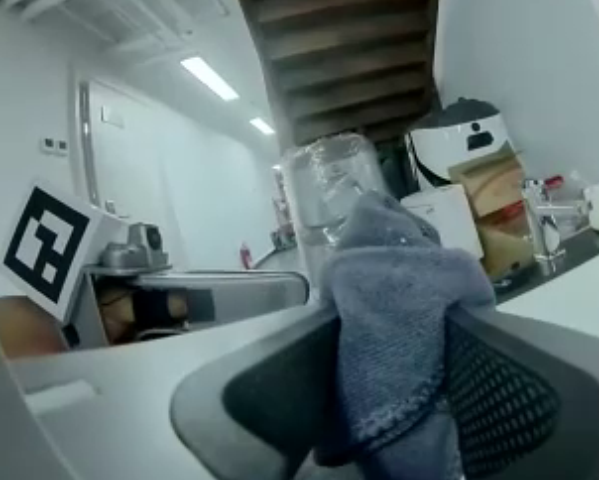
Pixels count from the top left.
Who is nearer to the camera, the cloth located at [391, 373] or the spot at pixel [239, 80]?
the cloth located at [391, 373]
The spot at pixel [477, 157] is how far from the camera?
1.20 m
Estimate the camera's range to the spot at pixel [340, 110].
2.36 m
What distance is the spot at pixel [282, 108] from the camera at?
2.25 m
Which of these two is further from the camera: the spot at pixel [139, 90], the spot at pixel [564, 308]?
the spot at pixel [139, 90]
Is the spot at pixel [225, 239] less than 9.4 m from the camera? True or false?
true
